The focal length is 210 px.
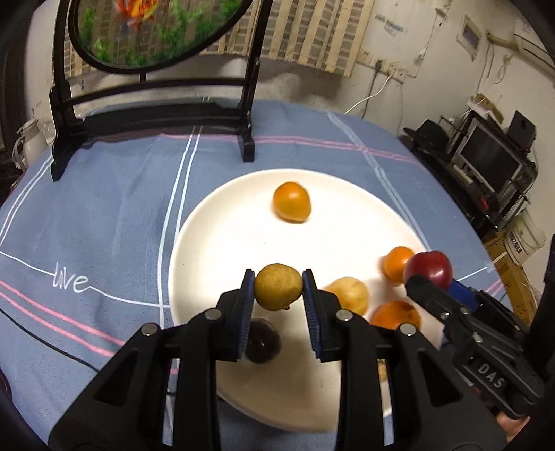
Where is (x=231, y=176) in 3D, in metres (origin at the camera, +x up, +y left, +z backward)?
(0.056, 0.059, -0.268)

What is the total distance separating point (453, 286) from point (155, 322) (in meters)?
0.24

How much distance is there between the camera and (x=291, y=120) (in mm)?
405

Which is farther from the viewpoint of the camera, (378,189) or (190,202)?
(378,189)

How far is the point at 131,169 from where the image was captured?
232 mm

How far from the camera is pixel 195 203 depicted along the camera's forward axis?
8.77 inches

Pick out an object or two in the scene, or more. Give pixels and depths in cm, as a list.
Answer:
- small yellow-brown fruit (278, 287): 10.8 cm
- lone orange fruit (291, 202): 20.8 cm
- desk (114, 194): 19.7 cm
- pale yellow fruit (349, 295): 14.2 cm
- white plate (208, 222): 17.6 cm

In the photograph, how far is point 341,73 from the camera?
2.331 feet

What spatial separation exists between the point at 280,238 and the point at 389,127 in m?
1.20

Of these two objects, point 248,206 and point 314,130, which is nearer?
point 248,206

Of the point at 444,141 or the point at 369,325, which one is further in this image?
the point at 444,141

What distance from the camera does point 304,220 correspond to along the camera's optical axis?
0.23 meters

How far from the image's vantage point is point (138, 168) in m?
0.24

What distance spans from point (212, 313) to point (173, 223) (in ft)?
0.48

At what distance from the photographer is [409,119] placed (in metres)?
1.01

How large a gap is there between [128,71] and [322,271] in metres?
0.38

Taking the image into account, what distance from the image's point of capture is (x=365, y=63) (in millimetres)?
776

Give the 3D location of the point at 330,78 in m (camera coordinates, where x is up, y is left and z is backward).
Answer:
(0.674, -0.254, -0.832)
